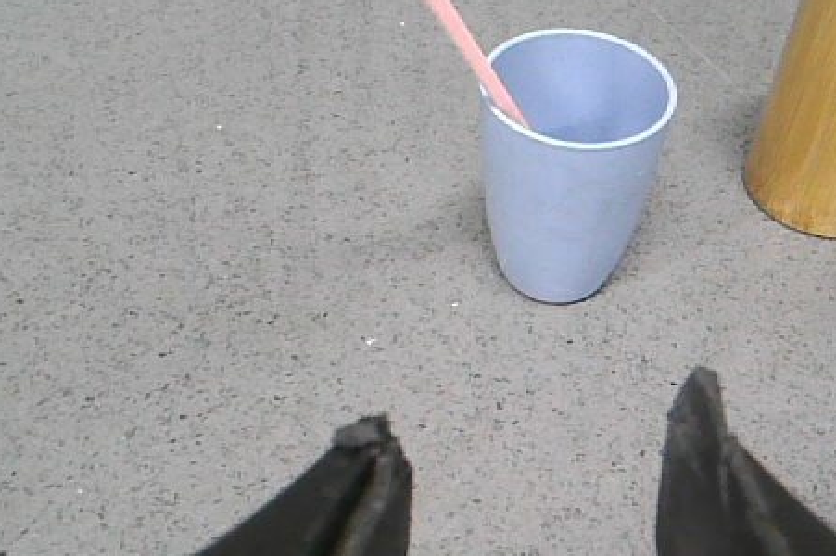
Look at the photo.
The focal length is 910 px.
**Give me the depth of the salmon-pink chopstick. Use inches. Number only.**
12.2

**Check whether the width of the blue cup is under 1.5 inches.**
no

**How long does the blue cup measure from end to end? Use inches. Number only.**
4.7

